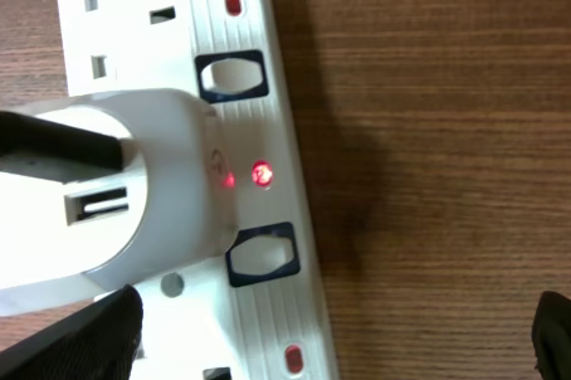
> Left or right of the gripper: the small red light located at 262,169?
Left for the small red light located at 262,169.
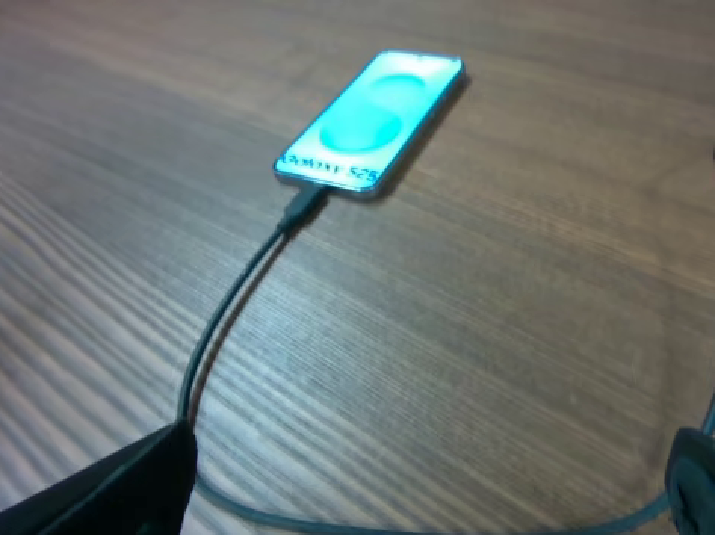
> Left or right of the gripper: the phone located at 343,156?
Left for the phone located at 343,156.
